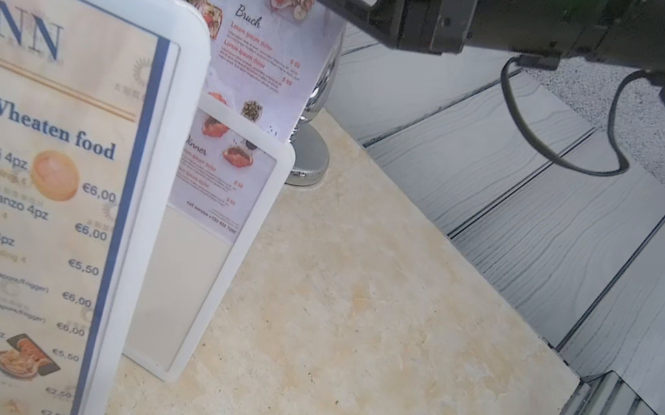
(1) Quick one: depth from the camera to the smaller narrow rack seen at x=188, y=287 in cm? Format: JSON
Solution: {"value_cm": 31.3}
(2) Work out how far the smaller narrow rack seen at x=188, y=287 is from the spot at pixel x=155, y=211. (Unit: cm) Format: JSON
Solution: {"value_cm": 15.7}
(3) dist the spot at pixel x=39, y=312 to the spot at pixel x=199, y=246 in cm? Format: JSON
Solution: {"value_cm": 13.6}
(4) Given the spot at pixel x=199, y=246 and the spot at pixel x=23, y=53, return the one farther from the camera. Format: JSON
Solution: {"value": "spot at pixel x=199, y=246"}
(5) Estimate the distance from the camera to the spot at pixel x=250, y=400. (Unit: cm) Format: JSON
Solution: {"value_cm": 37.6}
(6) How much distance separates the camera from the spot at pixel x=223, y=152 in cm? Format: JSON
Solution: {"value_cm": 28.3}
